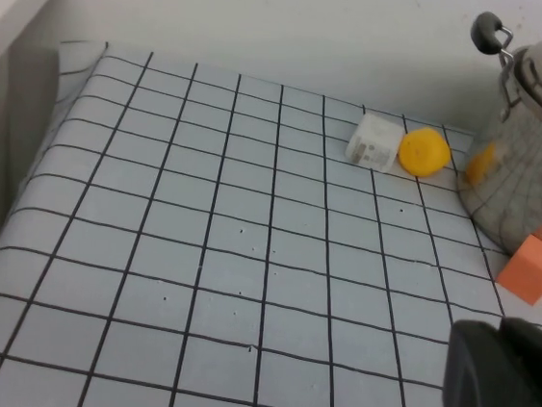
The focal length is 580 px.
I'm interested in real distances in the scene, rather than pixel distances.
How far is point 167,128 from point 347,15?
25.6 centimetres

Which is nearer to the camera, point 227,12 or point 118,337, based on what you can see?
point 118,337

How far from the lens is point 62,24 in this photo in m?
0.687

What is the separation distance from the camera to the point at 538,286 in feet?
1.643

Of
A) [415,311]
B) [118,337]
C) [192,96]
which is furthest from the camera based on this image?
[192,96]

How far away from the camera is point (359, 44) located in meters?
0.697

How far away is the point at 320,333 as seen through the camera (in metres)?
0.421

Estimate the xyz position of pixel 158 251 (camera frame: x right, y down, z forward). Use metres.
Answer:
(-0.086, 0.037, 0.443)

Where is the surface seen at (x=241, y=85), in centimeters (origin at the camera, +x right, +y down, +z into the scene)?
(-3.5, -14.0, 68.8)

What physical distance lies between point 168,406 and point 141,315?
0.071m

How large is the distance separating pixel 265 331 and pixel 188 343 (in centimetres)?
5.6

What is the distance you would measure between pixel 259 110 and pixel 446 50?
0.780 feet

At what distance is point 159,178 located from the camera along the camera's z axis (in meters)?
0.512

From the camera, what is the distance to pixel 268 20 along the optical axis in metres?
0.680

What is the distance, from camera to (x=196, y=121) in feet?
1.971

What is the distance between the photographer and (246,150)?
1.913 feet

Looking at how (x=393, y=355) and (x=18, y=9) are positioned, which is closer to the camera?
(x=393, y=355)
